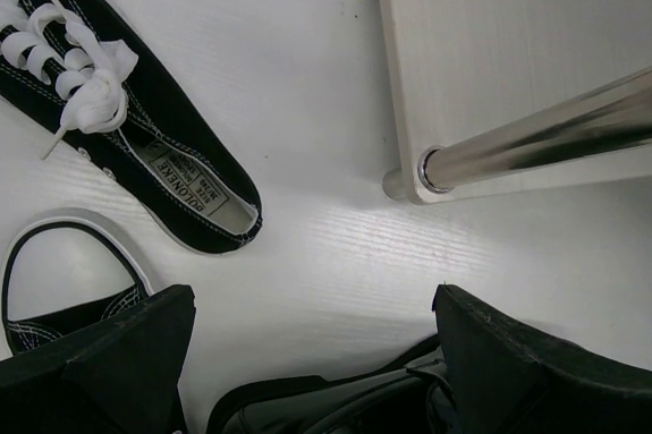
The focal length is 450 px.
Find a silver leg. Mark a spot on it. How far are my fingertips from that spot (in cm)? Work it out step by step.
Where the fingertips would meet: at (313, 292), depth ≈ 14.9 cm
Silver leg: at (394, 189), depth ≈ 33.4 cm
Forward = object depth − fingertip depth = 33.4 − 14.9 = 18.5 cm
Right of the fingertips ≈ 5.3 cm
Down from the fingertips ≈ -5.7 cm
Straight-line distance = √(forward² + right² + down²) = √(18.5² + 5.3² + (-5.7)²) = 20.1 cm
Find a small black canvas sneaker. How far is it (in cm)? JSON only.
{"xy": [47, 42], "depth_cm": 22.5}
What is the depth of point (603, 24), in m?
0.33
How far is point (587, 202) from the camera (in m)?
0.41
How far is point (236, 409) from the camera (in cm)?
27.9
